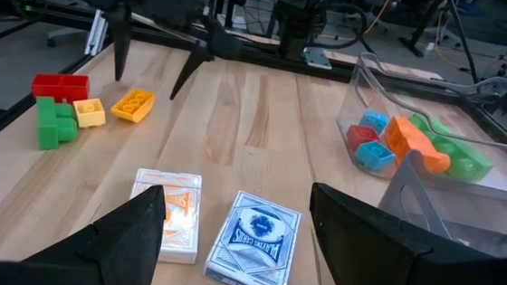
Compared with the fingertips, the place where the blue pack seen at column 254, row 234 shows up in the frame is lower.
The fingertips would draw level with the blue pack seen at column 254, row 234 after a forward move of 0.126 m.
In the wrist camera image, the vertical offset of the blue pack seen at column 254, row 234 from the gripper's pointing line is 0.106 m down.
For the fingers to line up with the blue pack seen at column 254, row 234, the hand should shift 0.023 m to the right.
